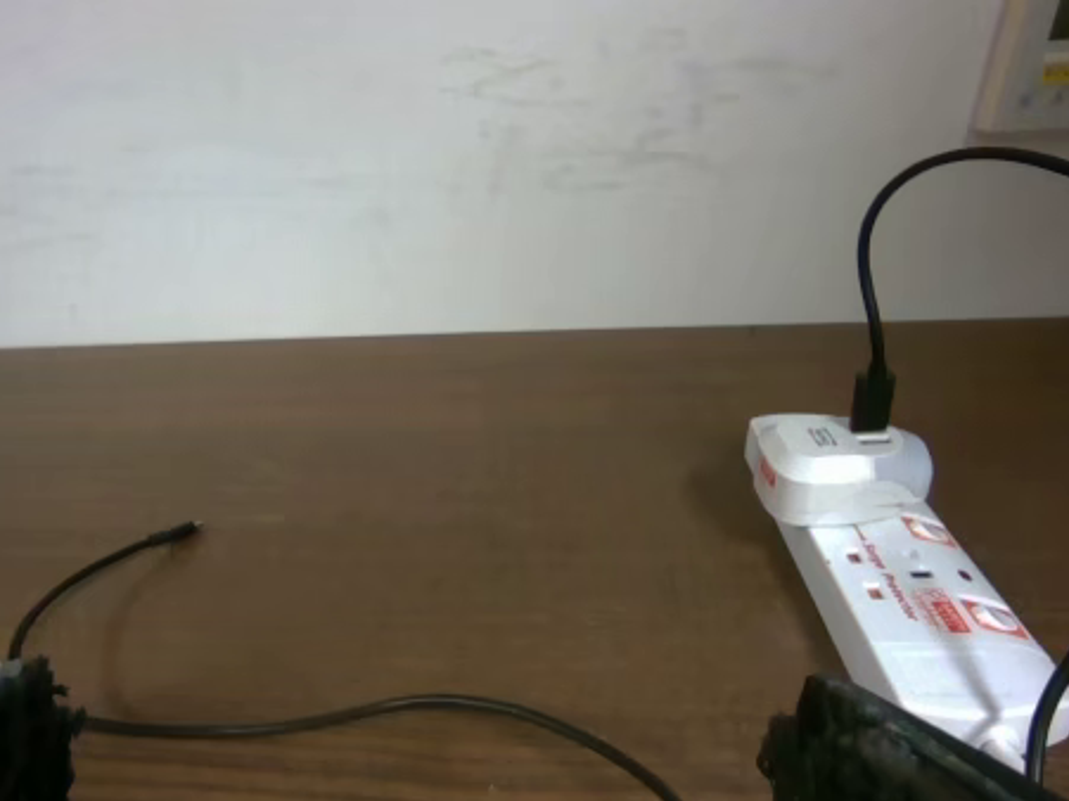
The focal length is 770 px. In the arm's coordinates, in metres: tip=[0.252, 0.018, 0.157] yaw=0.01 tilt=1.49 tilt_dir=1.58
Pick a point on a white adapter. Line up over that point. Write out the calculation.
White adapter: at (939, 650)
Going straight down, the gripper lands: below the image
Gap right in the image ≈ 0.176 m
Gap up in the image ≈ 0.137 m
Image right, in the arm's axes = (cos(yaw), sin(yaw)) = (cos(0.01), sin(0.01)) = (1.000, 0.010)
Image up, in the arm's axes = (-sin(yaw), cos(yaw)) = (-0.010, 1.000)
Move = gap right × image right + gap up × image up = 0.176 × (1.000, 0.010) + 0.137 × (-0.010, 1.000) = (0.175, 0.139) m
New position = tip + move = (0.252, 0.018) + (0.175, 0.139) = (0.427, 0.157) m
Length of the move = √(0.175² + 0.139²) = 0.223 m
Already lined up (within 0.02 m)? 0.223 ≥ 0.02, so no
